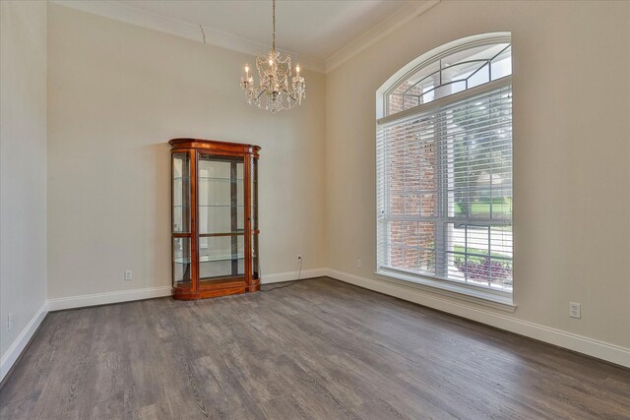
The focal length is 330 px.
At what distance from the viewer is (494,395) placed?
2.00 m

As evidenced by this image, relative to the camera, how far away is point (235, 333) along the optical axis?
3.04 meters

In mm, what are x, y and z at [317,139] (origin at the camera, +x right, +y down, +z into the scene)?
(41, -1193, 5586)

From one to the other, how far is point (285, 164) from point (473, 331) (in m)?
3.46

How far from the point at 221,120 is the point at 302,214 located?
6.22ft

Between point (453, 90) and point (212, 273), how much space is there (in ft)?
12.1

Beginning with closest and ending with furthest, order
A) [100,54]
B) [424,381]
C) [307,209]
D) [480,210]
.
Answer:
[424,381] → [480,210] → [100,54] → [307,209]

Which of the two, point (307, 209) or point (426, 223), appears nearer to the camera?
point (426, 223)

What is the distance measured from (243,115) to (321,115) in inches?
54.7

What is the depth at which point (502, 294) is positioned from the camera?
10.4 ft

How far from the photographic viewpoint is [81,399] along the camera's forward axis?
1991 millimetres

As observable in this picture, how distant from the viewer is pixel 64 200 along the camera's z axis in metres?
3.73

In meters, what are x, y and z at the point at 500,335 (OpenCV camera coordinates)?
(1.65, 1.12, 2.94)

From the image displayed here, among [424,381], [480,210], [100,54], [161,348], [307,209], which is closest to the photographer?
[424,381]

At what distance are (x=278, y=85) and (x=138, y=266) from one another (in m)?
2.84

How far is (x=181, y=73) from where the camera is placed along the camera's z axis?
4.44 m

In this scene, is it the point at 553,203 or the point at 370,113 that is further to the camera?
the point at 370,113

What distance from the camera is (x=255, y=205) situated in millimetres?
4781

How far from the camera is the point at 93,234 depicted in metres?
3.89

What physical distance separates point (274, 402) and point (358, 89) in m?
4.26

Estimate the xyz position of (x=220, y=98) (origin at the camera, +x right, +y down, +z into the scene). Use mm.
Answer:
(-1346, -1577, 4703)

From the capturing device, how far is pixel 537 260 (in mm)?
2840
